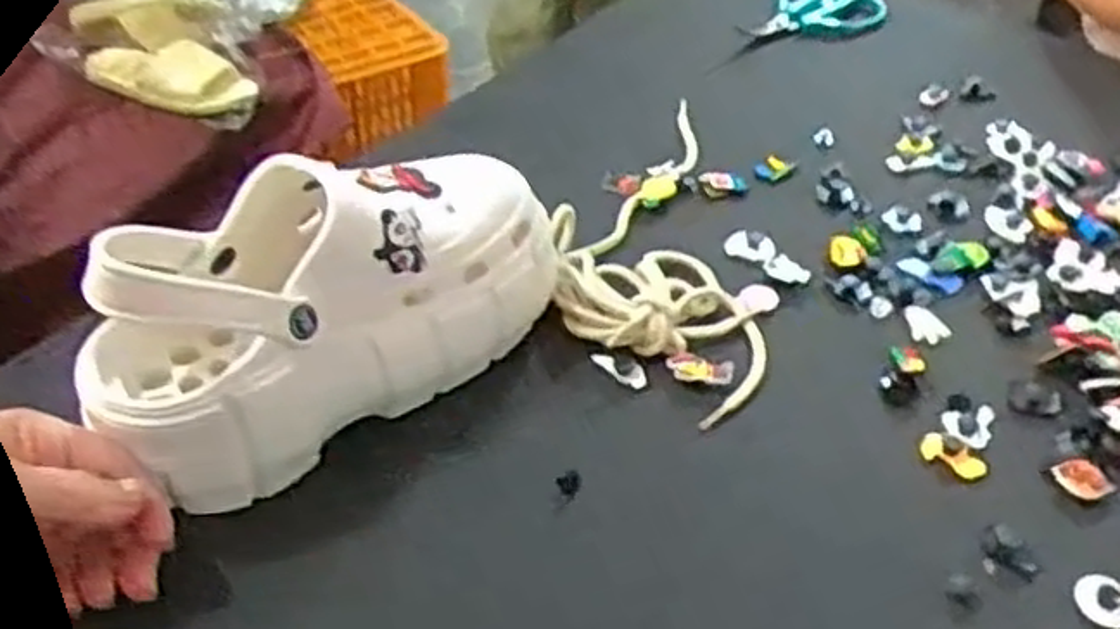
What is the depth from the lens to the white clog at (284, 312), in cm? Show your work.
Opposite edges: (79, 409), (544, 208)
Actual size across the view: about 25.2 cm
Apparent size = sqrt((544 - 79)^2 + (409 - 208)^2) = 507 px
Focal length: about 1140 px
Depth = focal length * actual size / apparent size = 1140 * 25.2 / 507 = 56.7 cm
